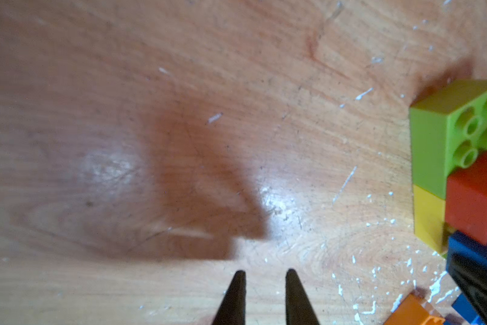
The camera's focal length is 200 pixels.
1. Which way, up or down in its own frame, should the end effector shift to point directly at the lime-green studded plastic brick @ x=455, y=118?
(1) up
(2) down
1
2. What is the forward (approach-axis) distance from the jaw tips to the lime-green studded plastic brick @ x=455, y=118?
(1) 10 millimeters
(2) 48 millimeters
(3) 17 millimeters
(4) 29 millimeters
4
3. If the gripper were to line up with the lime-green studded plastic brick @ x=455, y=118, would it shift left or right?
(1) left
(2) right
2
